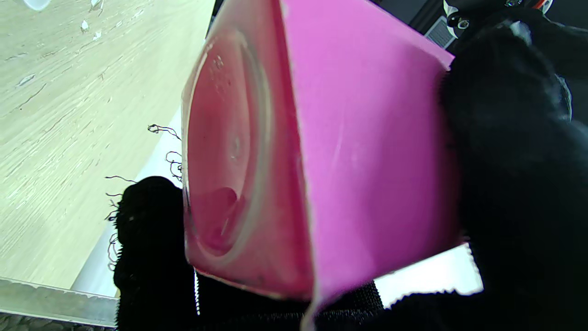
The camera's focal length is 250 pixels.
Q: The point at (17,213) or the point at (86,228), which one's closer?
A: point at (17,213)
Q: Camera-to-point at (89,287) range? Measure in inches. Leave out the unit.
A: 17.2
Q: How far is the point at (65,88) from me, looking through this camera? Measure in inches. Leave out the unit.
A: 8.4
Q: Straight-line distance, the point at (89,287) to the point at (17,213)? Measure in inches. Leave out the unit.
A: 12.4
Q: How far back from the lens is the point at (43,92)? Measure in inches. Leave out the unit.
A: 7.4
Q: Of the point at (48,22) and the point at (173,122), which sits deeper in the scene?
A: point at (173,122)
